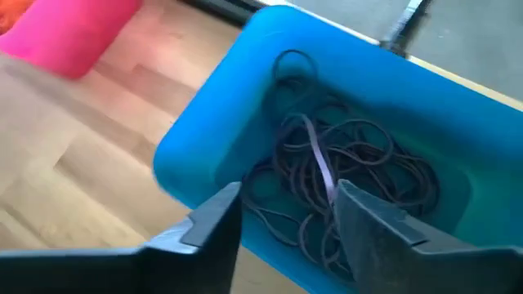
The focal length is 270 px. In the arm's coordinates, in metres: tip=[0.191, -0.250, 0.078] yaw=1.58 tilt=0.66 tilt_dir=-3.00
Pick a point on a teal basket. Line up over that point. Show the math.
Teal basket: at (213, 122)
Where the gripper would land: (293, 208)
Gap right in the image ≈ -0.051 m
Gap up in the image ≈ 0.051 m
Image right, in the arm's axes = (cos(yaw), sin(yaw)) = (cos(1.58), sin(1.58)) = (-0.009, 1.000)
Image up, in the arm's axes = (-sin(yaw), cos(yaw)) = (-1.000, -0.009)
Move = gap right × image right + gap up × image up = -0.051 × (-0.009, 1.000) + 0.051 × (-1.000, -0.009) = (-0.051, -0.051) m
New position = tip + move = (0.191, -0.250) + (-0.051, -0.051) = (0.140, -0.301) m
Distance to move = √((-0.051)² + (-0.051)²) = 0.072 m
Lined up before moving (within 0.02 m)? 0.072 ≥ 0.02, so no
